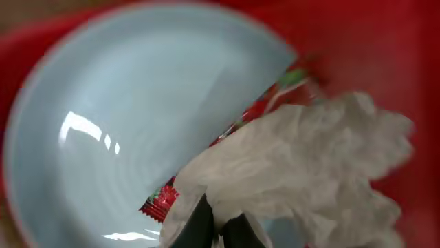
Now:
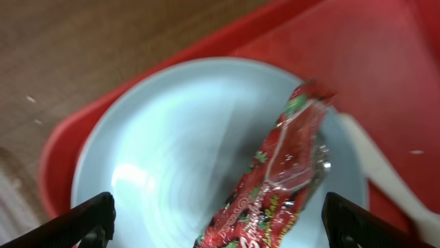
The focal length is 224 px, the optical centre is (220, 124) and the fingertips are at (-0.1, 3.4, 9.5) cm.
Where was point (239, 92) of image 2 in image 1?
[230, 58]
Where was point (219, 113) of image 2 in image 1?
[203, 75]
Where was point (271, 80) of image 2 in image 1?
[267, 52]
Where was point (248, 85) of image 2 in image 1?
[243, 51]
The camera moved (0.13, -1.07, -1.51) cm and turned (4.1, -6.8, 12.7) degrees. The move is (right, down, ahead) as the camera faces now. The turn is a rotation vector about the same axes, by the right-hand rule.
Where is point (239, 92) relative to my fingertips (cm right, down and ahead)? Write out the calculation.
Match in image 1: (230, 58)
Lens distortion: small
Corrected for the turn = (230, 58) rotated by (-4.1, 6.8, -12.7) degrees = (243, 71)
Parallax in y = 71 - 92 = -21 px
Pixels from centre = 71 - 124 = -53 px
Depth = (focal length × move down - pixels from centre × move ahead) / parallax = (224 × (-1.07) - (-53) × (-1.51)) / (-21) = (-239.68 - 80.03) / (-21) = -319.71 / (-21) = 15.2 cm
Right of the camera = (x - centre x) × depth / focal length = (239 - 220) × 15.2 / 224 = 1.3 cm
Down from the camera = (y - centre y) × depth / focal length = (92 - 124) × 15.2 / 224 = -2.2 cm
From the fingertips = (right, down, depth) - fingertips = (1.3, -2.2, 15.2) - (-0.1, 3.4, 9.5) = (1.4, -5.6, 5.7) cm
Would the fingertips close on that exact spot? no
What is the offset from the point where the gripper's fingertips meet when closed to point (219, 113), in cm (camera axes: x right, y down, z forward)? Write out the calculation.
Match in image 1: (203, 75)
Lens distortion: small
Corrected for the turn = (203, 75) rotated by (-4.1, 6.8, -12.7) degrees = (221, 94)
Parallax in y = 94 - 113 = -19 px
Pixels from centre = 94 - 124 = -30 px
Depth = (focal length × move down - pixels from centre × move ahead) / parallax = (224 × (-1.07) - (-30) × (-1.51)) / (-19) = (-239.68 - 45.3) / (-19) = -284.98 / (-19) = 15.0 cm
Right of the camera = (x - centre x) × depth / focal length = (219 - 220) × 15.0 / 224 = -0.1 cm
Down from the camera = (y - centre y) × depth / focal length = (113 - 124) × 15.0 / 224 = -0.7 cm
From the fingertips = (right, down, depth) - fingertips = (-0.1, -0.7, 15.0) - (-0.1, 3.4, 9.5) = (0.0, -4.1, 5.5) cm
Would the fingertips close on that exact spot? no
